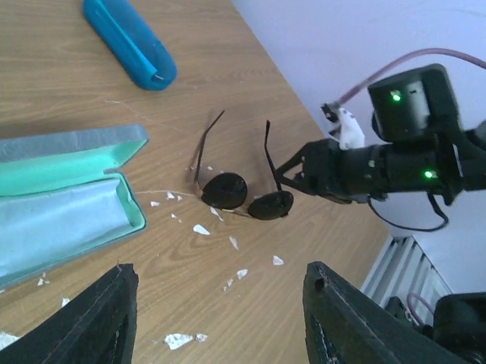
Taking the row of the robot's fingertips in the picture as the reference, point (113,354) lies below it.
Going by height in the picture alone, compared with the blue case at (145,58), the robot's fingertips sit lower.
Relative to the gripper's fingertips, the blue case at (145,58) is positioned 3.6 inches left, 0.6 inches up and 13.9 inches forward.
